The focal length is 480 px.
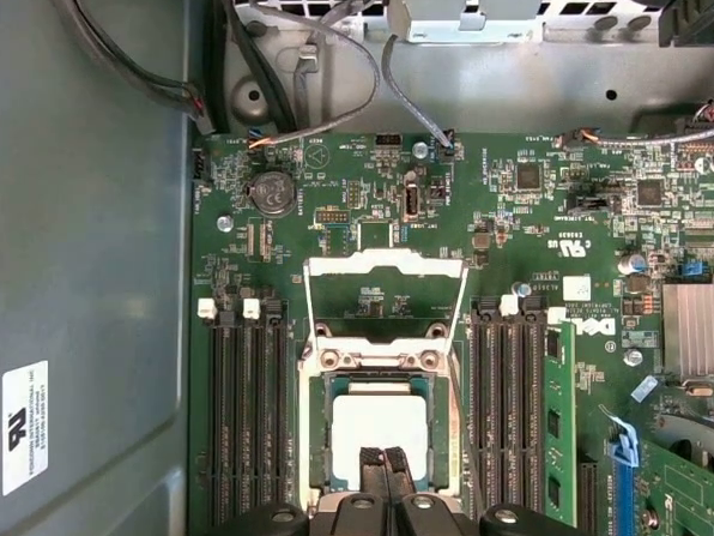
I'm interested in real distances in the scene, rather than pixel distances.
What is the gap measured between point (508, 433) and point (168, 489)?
0.159 metres

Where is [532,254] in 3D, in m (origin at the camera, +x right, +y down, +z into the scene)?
(0.084, -0.006, 0.226)

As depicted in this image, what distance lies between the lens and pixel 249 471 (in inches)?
8.72

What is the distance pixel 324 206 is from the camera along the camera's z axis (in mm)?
229

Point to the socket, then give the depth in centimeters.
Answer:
(316,428), 22.3 centimeters

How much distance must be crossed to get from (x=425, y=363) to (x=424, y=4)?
145mm

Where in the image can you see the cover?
(387, 262)

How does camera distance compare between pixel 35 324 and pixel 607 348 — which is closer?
pixel 35 324

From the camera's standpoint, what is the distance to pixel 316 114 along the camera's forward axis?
9.75 inches

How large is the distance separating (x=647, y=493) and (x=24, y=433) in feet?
0.756

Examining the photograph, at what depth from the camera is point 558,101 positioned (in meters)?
0.243

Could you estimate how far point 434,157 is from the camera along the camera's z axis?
0.229 metres

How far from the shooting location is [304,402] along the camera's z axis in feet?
0.732

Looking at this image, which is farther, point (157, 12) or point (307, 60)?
point (307, 60)

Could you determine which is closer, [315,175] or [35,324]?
[35,324]

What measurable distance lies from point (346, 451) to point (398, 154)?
0.141 meters

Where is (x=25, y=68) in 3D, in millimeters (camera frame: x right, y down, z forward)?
(-85, -51, 120)

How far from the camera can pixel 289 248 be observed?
0.228 metres

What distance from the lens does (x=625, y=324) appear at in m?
0.224
